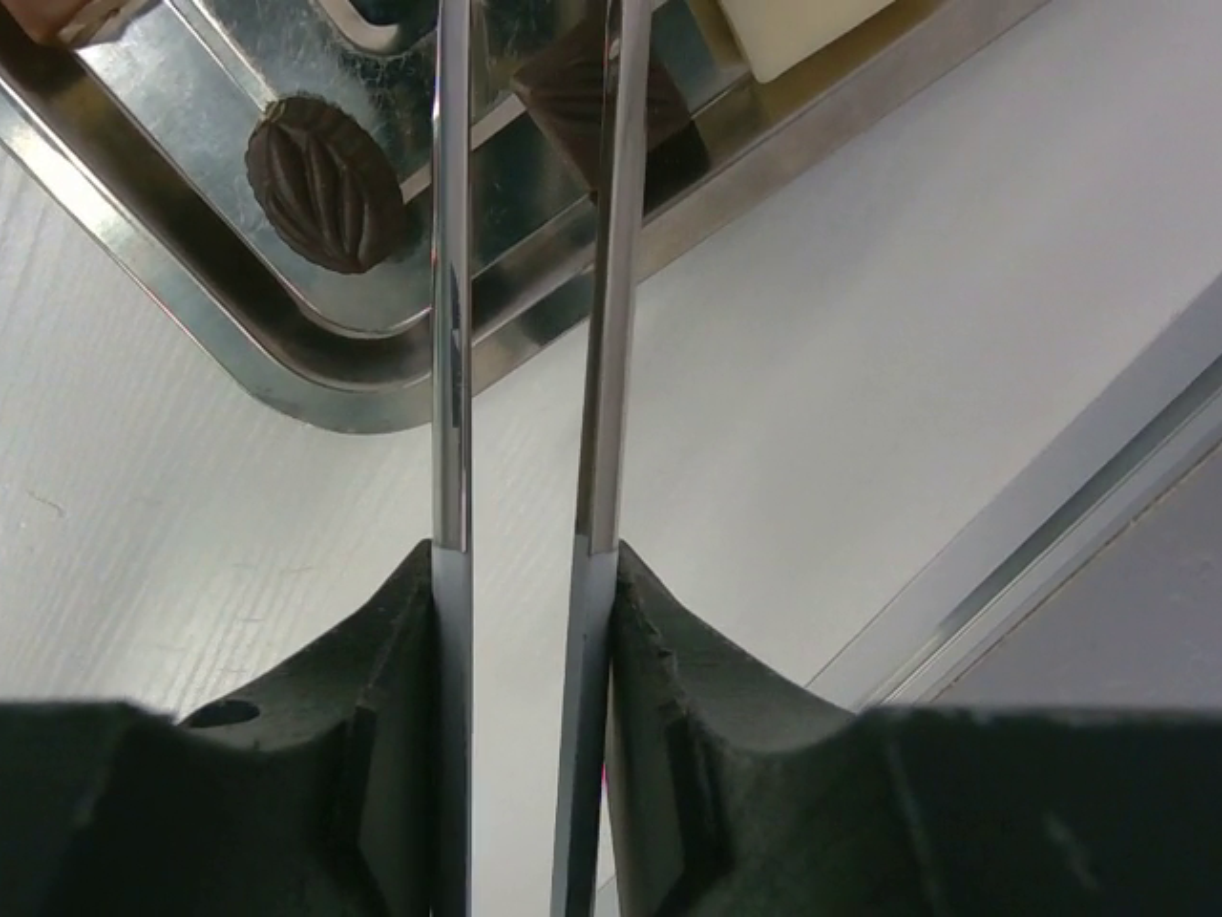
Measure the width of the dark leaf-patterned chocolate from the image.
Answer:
Roughly 2.6 cm.
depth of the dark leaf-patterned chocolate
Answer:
Roughly 15.5 cm.
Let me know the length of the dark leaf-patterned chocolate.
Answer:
Roughly 3.6 cm.
